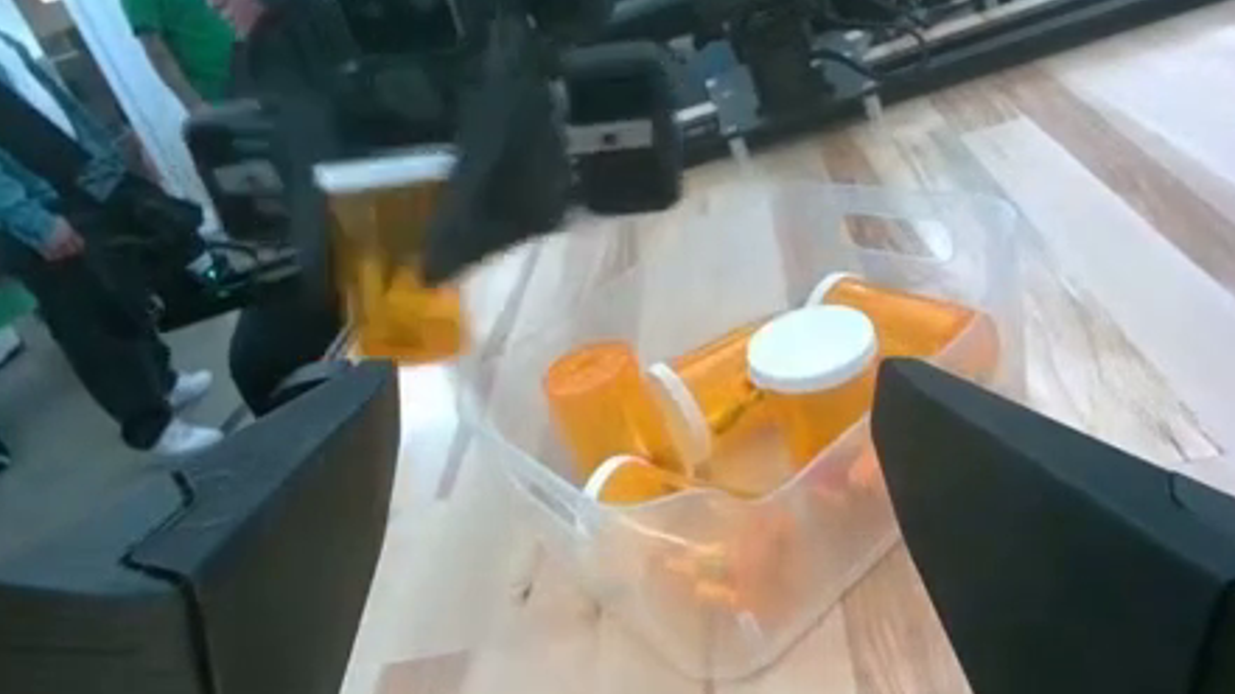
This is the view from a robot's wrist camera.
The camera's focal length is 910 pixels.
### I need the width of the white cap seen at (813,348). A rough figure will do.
4 centimetres

